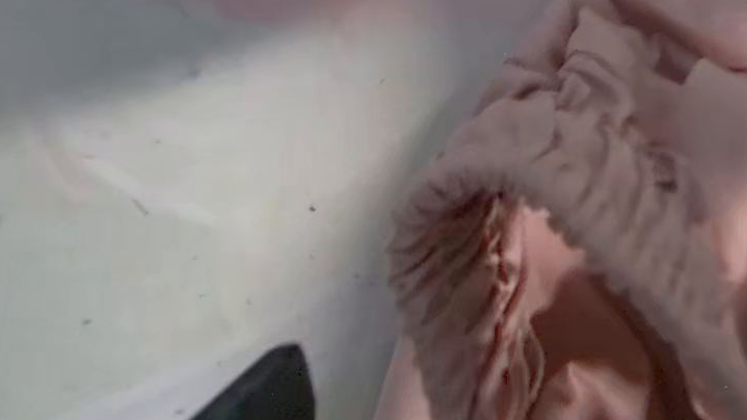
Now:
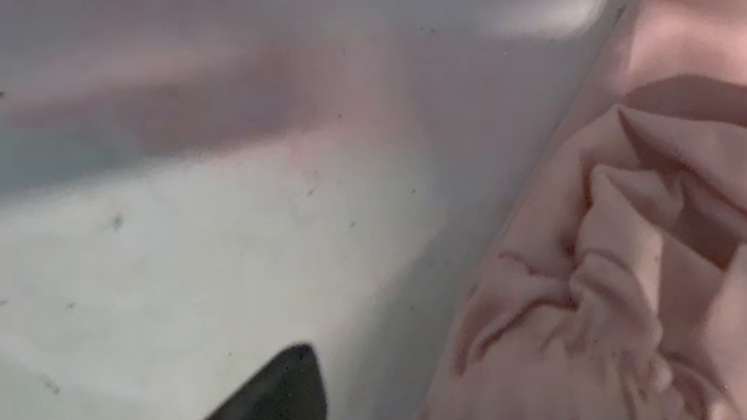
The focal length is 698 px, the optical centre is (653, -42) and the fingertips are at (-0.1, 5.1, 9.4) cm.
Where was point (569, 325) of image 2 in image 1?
[558, 95]
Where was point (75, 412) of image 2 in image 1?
[160, 231]
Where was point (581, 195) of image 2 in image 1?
[569, 22]
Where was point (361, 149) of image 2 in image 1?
[389, 18]
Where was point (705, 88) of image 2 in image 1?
out of view
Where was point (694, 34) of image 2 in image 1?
out of view
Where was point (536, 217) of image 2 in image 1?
[532, 40]
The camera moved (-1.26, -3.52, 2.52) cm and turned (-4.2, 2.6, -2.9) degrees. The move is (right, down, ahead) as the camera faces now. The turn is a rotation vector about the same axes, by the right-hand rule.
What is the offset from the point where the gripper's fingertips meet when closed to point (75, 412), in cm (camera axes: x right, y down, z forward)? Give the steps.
In image 1: (160, 231)
Lens distortion: small
With the camera's turn undone = (160, 231) rotated by (4.2, -2.6, 2.9) degrees = (112, 156)
Parallax in y = 156 - 412 = -256 px
Pixels from centre = 156 - (-42) = 198 px
Depth = (focal length * move down - pixels from centre * move ahead) / parallax = (698 * (-3.52) - 198 * 2.52) / (-256) = (-2456.96 - 498.96) / (-256) = -2955.92 / (-256) = 11.5 cm
Right of the camera ~ -9.5 cm
Down from the camera ~ 6.9 cm
Offset = (right, down, depth) - fingertips = (-9.5, 6.9, 11.5) - (-0.1, 5.1, 9.4) = (-9.4, 1.8, 2.1) cm
If I closed now, would that point be between the fingertips? no
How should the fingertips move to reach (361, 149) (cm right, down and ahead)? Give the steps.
In image 1: (389, 18)
Lens distortion: small
With the camera's turn undone = (389, 18) rotated by (4.2, -2.6, 2.9) degrees = (352, -47)
Parallax in y = -47 - 149 = -196 px
Pixels from centre = -47 - (-42) = -5 px
Depth = (focal length * move down - pixels from centre * move ahead) / parallax = (698 * (-3.52) - (-5) * 2.52) / (-196) = (-2456.96 - (-12.6)) / (-196) = -2444.36 / (-196) = 12.5 cm
Right of the camera ~ -5.2 cm
Down from the camera ~ 3.2 cm
Offset = (right, down, depth) - fingertips = (-5.2, 3.2, 12.5) - (-0.1, 5.1, 9.4) = (-5.1, -1.9, 3.1) cm
If I closed now, would that point be between the fingertips? no
